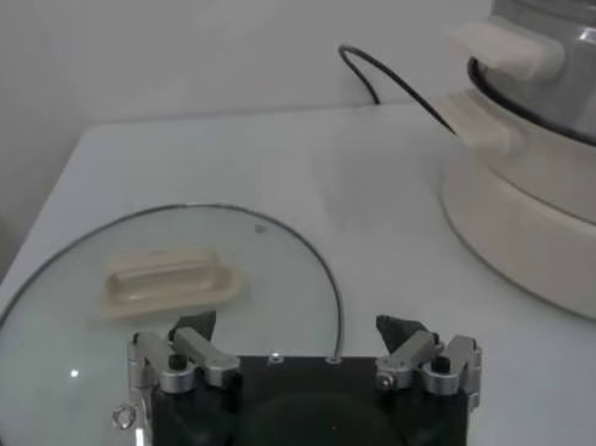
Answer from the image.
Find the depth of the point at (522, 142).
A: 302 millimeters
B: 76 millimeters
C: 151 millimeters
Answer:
A
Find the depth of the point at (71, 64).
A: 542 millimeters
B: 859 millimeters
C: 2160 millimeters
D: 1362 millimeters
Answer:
A
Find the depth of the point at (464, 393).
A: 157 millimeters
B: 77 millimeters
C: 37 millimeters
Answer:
A
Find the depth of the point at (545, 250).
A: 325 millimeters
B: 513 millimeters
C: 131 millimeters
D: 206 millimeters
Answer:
A
